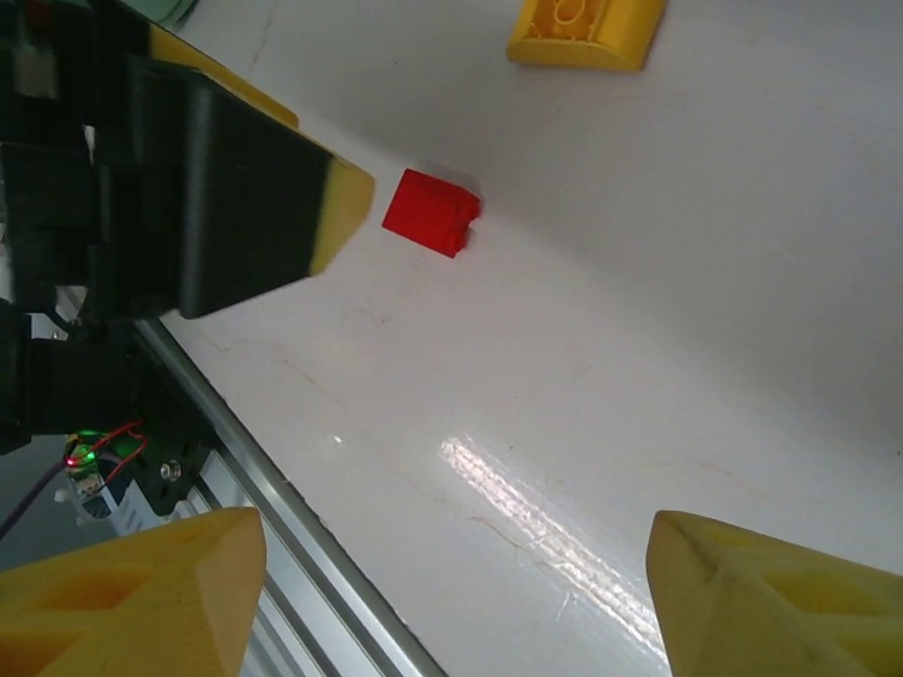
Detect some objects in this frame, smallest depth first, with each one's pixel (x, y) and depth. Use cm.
yellow toy block: [598, 34]; 22.2 cm
red toy brick: [435, 213]; 26.0 cm

